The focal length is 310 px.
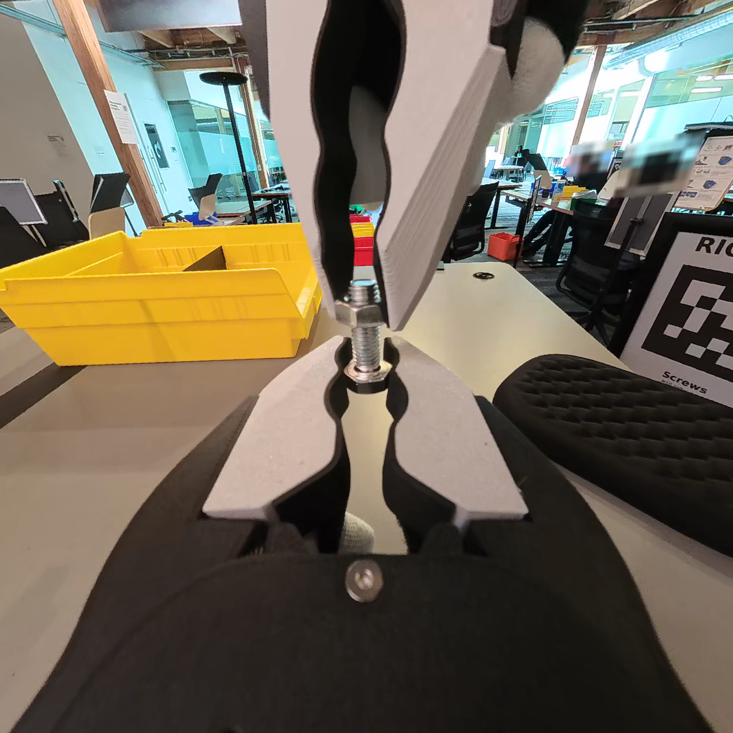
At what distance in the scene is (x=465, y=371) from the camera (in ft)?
1.010

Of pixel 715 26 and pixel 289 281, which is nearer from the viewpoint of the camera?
pixel 289 281

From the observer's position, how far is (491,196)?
282.0 centimetres

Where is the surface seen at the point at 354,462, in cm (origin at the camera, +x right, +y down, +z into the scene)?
(-0.9, 6.9, 22.1)

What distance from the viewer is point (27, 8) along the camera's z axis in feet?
12.856

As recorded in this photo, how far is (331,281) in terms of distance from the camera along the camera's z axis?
3.91 inches

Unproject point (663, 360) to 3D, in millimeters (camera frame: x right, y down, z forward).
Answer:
(515, -10, 532)

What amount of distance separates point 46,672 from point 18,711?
0.012 metres

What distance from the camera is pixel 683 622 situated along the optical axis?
0.141 meters

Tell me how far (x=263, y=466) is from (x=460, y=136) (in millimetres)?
87

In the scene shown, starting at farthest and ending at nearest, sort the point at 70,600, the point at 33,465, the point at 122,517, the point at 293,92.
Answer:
the point at 33,465 → the point at 122,517 → the point at 70,600 → the point at 293,92

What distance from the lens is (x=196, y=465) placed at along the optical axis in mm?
72

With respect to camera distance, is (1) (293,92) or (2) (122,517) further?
(2) (122,517)

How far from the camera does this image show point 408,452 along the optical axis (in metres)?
0.075

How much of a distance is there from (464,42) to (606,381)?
0.275 metres

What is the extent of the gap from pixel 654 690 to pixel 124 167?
196.67 inches

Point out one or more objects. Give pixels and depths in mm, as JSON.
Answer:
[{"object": "beige table", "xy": [99, 436], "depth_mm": 253}, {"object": "marker sign", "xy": [698, 317], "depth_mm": 476}, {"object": "silver bolt", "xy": [365, 349], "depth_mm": 103}, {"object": "yellow bin", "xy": [159, 301], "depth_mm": 289}, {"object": "silver nut", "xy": [359, 314], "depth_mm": 92}]

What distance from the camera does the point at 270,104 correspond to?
93 mm
